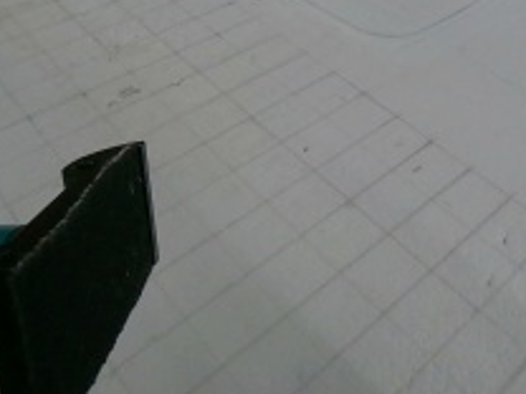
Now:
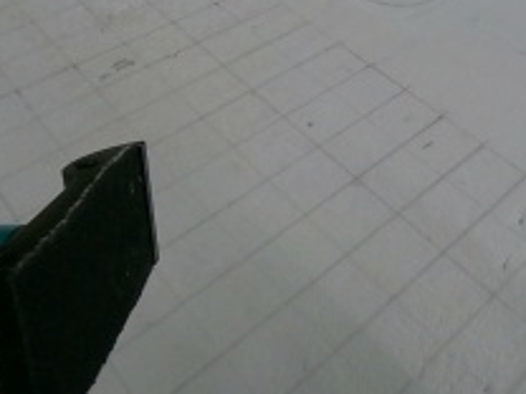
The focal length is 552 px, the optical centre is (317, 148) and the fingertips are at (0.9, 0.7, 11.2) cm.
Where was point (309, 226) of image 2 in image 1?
[305, 245]
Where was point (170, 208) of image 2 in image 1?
[174, 228]
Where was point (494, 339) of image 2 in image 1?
[478, 352]
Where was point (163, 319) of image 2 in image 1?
[167, 333]
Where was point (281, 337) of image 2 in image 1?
[278, 350]
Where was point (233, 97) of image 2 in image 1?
[234, 123]
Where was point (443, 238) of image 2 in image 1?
[431, 257]
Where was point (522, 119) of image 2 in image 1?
[506, 144]
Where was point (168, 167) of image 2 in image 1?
[172, 190]
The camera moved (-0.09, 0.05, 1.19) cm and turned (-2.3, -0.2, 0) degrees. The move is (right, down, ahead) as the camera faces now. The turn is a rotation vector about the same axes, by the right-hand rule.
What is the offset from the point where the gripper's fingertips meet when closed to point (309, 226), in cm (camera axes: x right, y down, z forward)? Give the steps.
In image 1: (305, 245)
Lens distortion: small
With the camera's turn undone = (305, 245) rotated by (2.3, 0.2, 0) degrees = (307, 222)
Disparity in y = 222 − 226 = -4 px, too small to triangulate
Depth by eye ≈ 17.6 cm
Right of the camera = (x − centre x) × depth ÷ focal length = (309 − 317) × 17.6 ÷ 552 = -0.3 cm
Down from the camera = (y − centre y) × depth ÷ focal length = (226 − 148) × 17.6 ÷ 552 = 2.5 cm
From the fingertips = (right, down, depth) − fingertips = (-0.3, 2.5, 17.6) − (0.9, 0.7, 11.2) = (-1.2, 1.8, 6.4) cm
Would the fingertips close on that exact spot? no
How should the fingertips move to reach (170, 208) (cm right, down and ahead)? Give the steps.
In image 1: (174, 228)
Lens distortion: small
With the camera's turn undone = (174, 228) rotated by (2.3, 0.2, 0) degrees = (177, 205)
Disparity in x = 177 − 170 = 7 px, too small to triangulate
Depth by eye ≈ 17.9 cm
Right of the camera = (x − centre x) × depth ÷ focal length = (170 − 317) × 17.9 ÷ 552 = -4.8 cm
Down from the camera = (y − centre y) × depth ÷ focal length = (208 − 148) × 17.9 ÷ 552 = 1.9 cm
From the fingertips = (right, down, depth) − fingertips = (-4.8, 1.9, 17.9) − (0.9, 0.7, 11.2) = (-5.7, 1.2, 6.7) cm
Would the fingertips close on that exact spot? no
